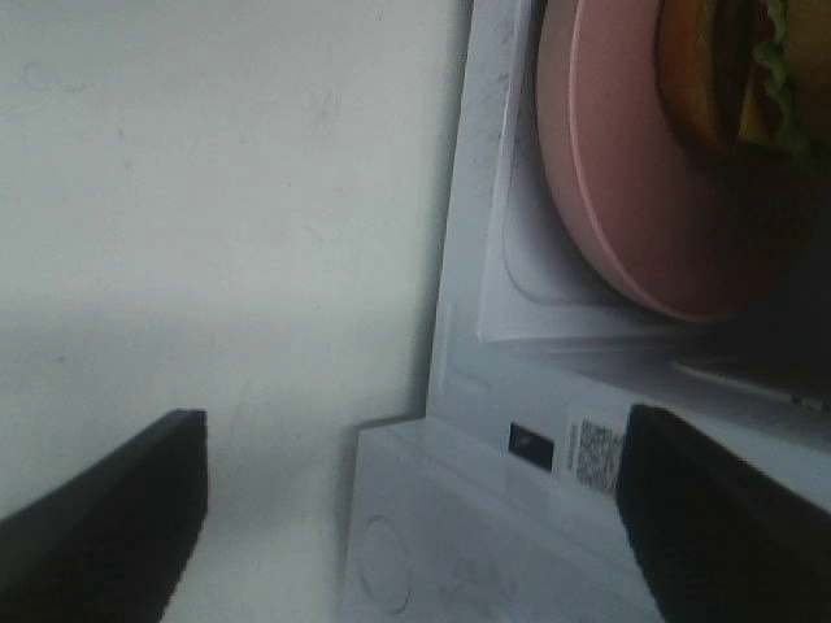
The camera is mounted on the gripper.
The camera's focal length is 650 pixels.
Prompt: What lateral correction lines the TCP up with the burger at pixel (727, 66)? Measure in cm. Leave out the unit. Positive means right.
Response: 13.1

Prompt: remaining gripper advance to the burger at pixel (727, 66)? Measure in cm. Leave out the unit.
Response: 17.6

